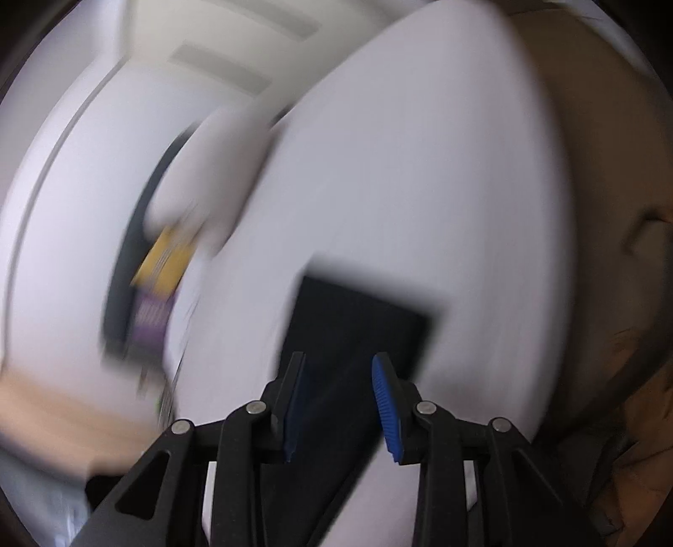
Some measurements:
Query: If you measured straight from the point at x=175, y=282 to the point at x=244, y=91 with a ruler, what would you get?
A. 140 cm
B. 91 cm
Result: A. 140 cm
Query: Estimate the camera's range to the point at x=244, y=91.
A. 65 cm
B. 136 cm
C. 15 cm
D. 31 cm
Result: B. 136 cm
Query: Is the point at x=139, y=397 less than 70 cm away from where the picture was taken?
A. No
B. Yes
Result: A. No
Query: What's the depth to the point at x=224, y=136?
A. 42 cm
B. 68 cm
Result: B. 68 cm
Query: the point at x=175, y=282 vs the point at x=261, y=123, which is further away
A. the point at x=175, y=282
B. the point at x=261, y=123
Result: A. the point at x=175, y=282
